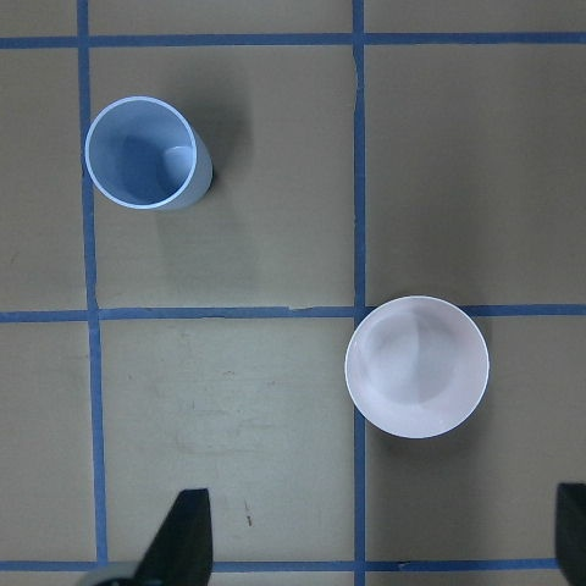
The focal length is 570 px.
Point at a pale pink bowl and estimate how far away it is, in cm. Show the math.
Position in the image: (419, 365)
Endpoints: (344, 367), (490, 367)
Size in pixels = 490 − 344 = 146 px
True size ≈ 12.2 cm
Distance = focal length × true size ÷ size in pixels = 570 × 12.2 ÷ 146 = 47.6 cm
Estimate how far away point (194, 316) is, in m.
0.508
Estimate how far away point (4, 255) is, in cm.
50.4
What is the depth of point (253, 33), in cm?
49.0
